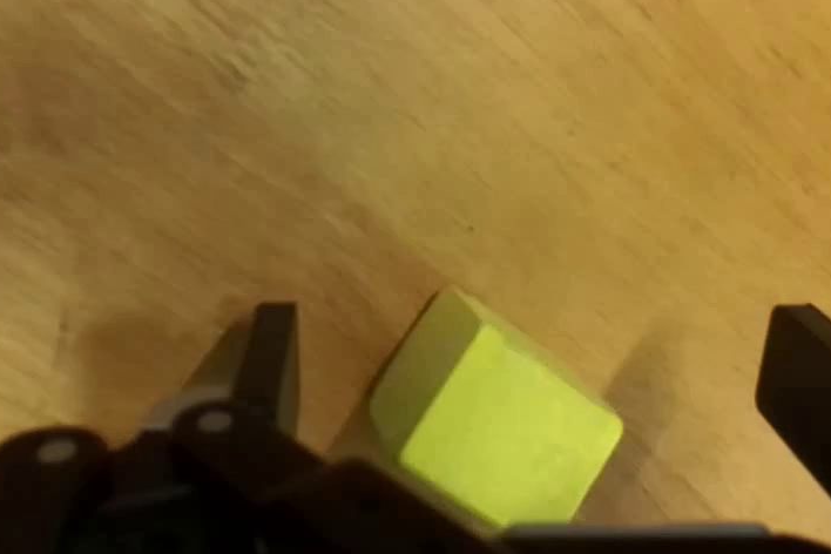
I need the length of the yellow block. Roughly is fine. Spell it out. Five centimetres.
Before the grasp: does the yellow block fit within a 2 centimetres grip aperture? Nope.
Guess how far the yellow block is from the lens. Roughly is fine. Spell it out. Sixteen centimetres.
